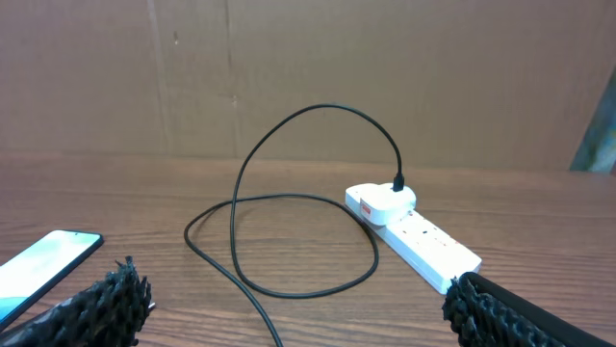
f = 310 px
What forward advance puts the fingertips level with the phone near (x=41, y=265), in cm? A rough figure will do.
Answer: about 20 cm
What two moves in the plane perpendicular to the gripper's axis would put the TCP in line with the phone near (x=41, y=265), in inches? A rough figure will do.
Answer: left by 12 in, down by 7 in
